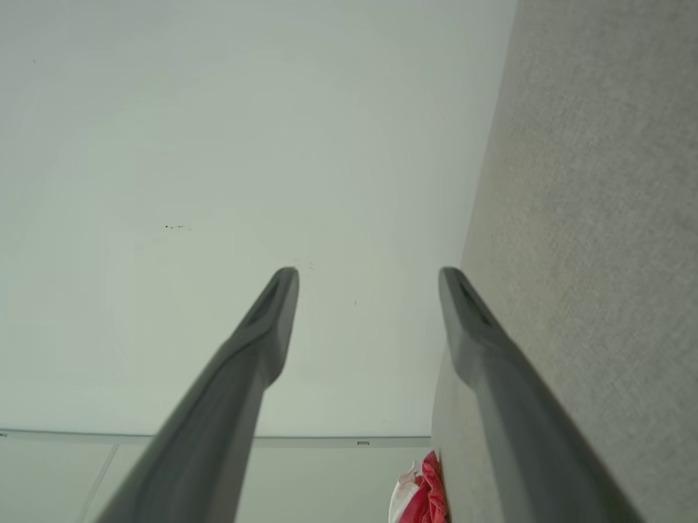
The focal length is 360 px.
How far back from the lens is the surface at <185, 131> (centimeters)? 58.0 cm.
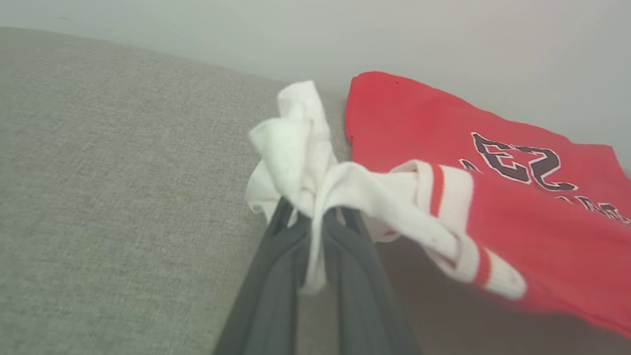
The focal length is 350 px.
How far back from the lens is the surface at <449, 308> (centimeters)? 18.7 cm.
